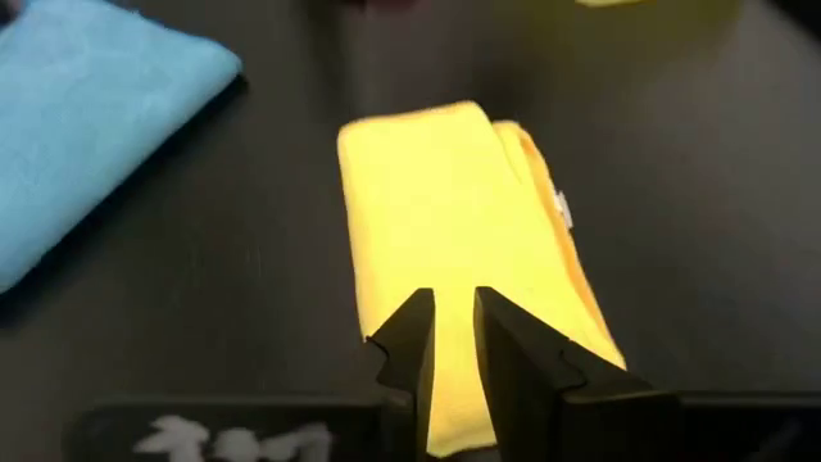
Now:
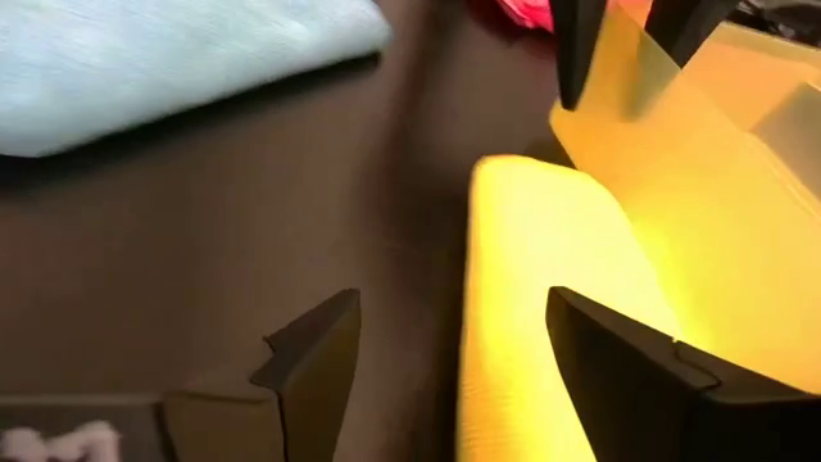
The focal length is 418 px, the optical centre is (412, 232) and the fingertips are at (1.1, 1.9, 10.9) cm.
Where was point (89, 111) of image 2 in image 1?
[27, 241]
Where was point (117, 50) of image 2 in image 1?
[25, 187]
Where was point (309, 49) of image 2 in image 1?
[172, 108]
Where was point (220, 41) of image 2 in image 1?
[95, 145]
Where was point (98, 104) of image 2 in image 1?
[30, 234]
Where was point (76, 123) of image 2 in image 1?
[23, 254]
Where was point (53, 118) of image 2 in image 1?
[7, 258]
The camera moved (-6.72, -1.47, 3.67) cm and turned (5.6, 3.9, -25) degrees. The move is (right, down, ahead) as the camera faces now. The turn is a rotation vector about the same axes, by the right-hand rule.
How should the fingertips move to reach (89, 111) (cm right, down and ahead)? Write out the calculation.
Match in image 1: (27, 241)
Lens distortion: small
Corrected for the turn = (27, 241) rotated by (-5.6, -3.9, 25) degrees = (3, 103)
Shift in x = 3 - 89 = -86 px
Pixels from centre = 3 - 412 = -409 px
Depth = (focal length * move right - pixels from centre * move ahead) / shift = (418 * (-6.72) - (-409) * 3.67) / (-86) = (-2808.96 - (-1501.03)) / (-86) = -1307.93 / (-86) = 15.2 cm
Right of the camera ~ -12.0 cm
Down from the camera ~ -4.5 cm
From the fingertips = (right, down, depth) - fingertips = (-12.0, -4.5, 15.2) - (1.1, 1.9, 10.9) = (-13.1, -6.4, 4.3) cm
If I closed now, would that point be between the fingertips? no
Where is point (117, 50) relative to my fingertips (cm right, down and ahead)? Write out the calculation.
Match in image 1: (25, 187)
Lens distortion: small
Corrected for the turn = (25, 187) rotated by (-5.6, -3.9, 25) degrees = (31, 54)
Shift in x = 31 - 117 = -86 px
Pixels from centre = 31 - 412 = -381 px
Depth = (focal length * move right - pixels from centre * move ahead) / shift = (418 * (-6.72) - (-381) * 3.67) / (-86) = (-2808.96 - (-1398.27)) / (-86) = -1410.69 / (-86) = 16.4 cm
Right of the camera ~ -11.8 cm
Down from the camera ~ -7.3 cm
From the fingertips = (right, down, depth) - fingertips = (-11.8, -7.3, 16.4) - (1.1, 1.9, 10.9) = (-12.9, -9.2, 5.5) cm
If I closed now, would that point be between the fingertips? no
